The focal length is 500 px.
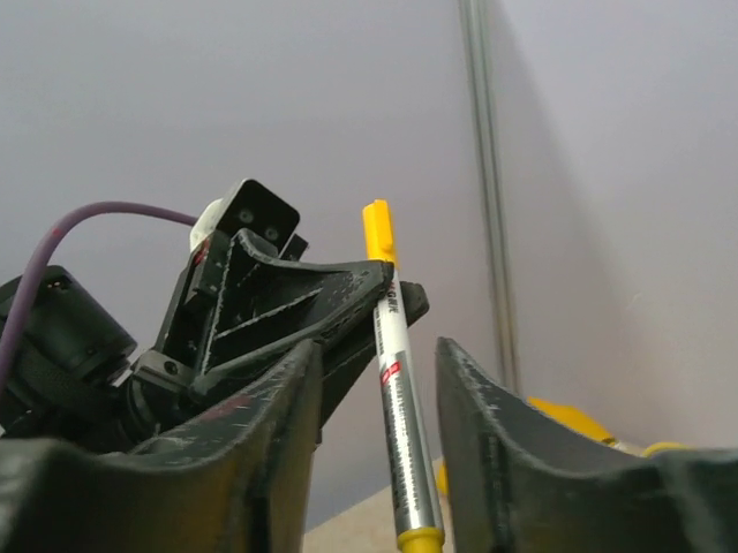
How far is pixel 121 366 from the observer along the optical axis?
26.4 centimetres

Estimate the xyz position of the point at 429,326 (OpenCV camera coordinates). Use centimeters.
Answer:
(10.9, 9.0, 89.1)

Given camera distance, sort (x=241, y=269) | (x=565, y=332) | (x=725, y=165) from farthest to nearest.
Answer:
(x=565, y=332), (x=725, y=165), (x=241, y=269)

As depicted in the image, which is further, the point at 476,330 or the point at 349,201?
the point at 476,330

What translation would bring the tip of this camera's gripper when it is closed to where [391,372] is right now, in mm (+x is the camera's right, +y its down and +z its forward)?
(3, 6, -7)

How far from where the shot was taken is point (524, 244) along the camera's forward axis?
0.918 m

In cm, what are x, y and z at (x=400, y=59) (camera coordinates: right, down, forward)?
(5.3, -36.0, 82.5)

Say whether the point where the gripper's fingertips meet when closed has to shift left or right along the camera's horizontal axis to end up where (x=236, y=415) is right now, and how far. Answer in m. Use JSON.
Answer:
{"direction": "left", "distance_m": 0.027}

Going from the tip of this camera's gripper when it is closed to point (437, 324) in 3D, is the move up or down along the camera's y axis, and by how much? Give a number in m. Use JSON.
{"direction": "down", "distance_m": 0.065}

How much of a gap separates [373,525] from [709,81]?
0.753 m

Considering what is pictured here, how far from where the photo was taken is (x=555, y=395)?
3.061 feet

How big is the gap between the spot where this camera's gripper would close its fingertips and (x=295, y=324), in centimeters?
4.4

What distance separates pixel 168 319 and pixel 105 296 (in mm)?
464

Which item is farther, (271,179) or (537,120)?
(537,120)

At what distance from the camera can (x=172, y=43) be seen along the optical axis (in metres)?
0.644

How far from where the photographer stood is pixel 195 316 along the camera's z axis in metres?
0.220

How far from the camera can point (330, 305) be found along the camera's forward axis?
174 mm

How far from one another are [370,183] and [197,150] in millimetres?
269

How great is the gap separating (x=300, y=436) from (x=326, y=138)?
0.694m

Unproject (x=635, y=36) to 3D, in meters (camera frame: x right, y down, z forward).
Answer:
(0.370, -0.333, 0.669)

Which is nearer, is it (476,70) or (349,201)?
(349,201)

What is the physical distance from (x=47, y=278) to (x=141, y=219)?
0.404 meters

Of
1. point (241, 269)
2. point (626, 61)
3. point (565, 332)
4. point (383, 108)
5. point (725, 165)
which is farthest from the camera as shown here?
point (565, 332)

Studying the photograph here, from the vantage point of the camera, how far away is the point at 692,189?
25.56 inches

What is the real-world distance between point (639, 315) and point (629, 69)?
1.194ft

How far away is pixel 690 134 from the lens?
0.637 metres

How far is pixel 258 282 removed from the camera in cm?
21.8
